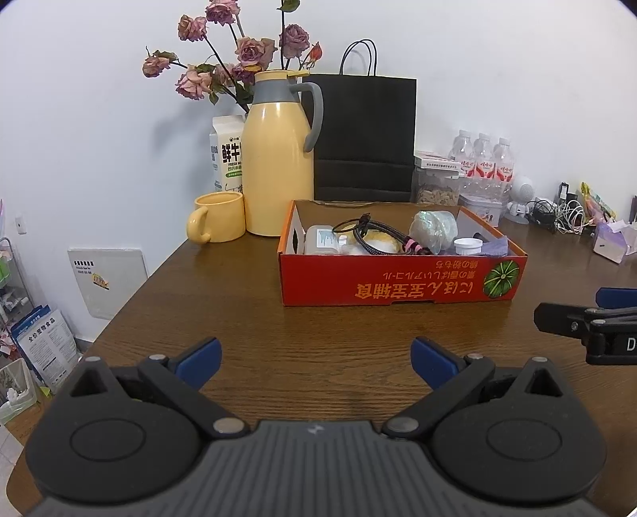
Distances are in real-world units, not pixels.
The segment joining the spot at pixel [522, 175] and the spot at pixel [436, 105] has a length of 13 in.
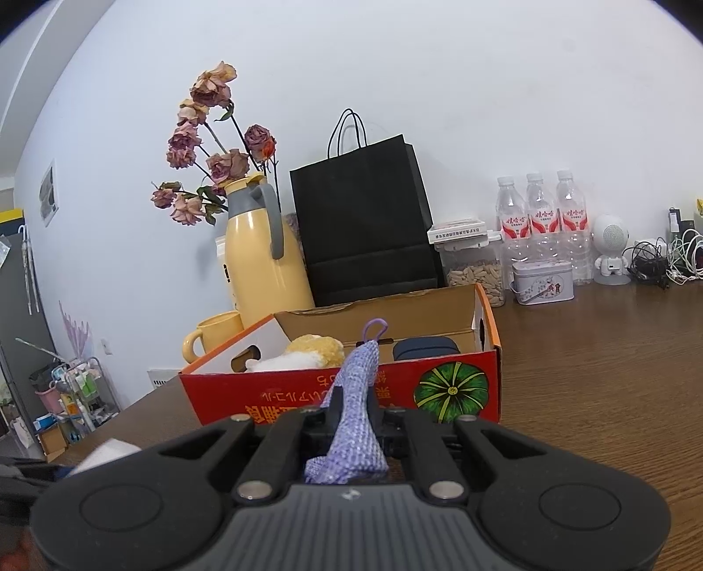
The segment joining the spot at pixel [319, 123] and the spot at pixel [92, 283] has a length of 54 in.
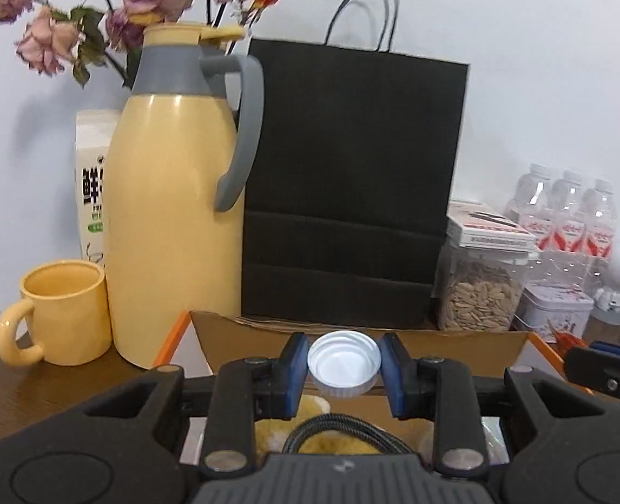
The segment joining the spot at pixel [283, 241] and the spot at pixel [186, 158] has a length of 7 in.
